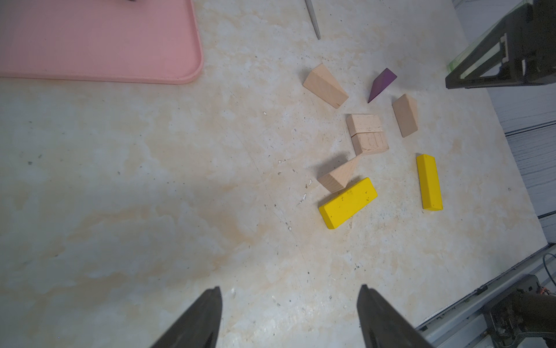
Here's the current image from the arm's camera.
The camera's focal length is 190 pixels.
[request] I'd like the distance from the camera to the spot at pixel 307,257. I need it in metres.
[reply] 0.229 metres
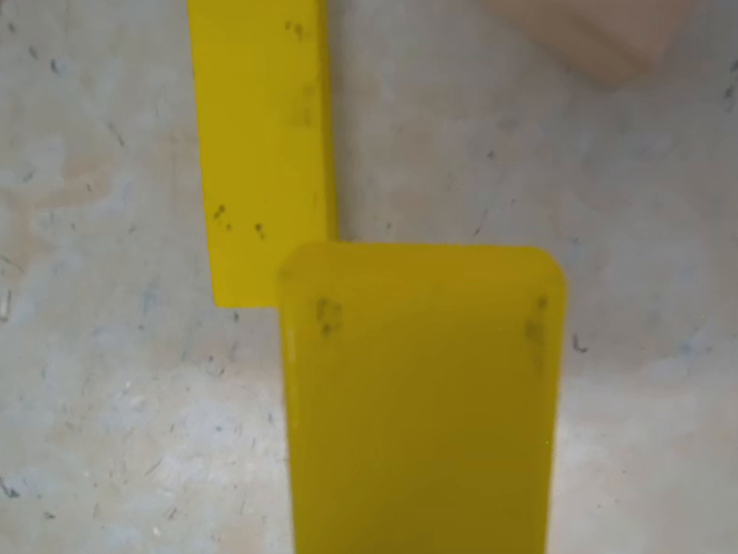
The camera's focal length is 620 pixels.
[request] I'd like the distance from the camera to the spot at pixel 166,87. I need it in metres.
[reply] 0.161 metres
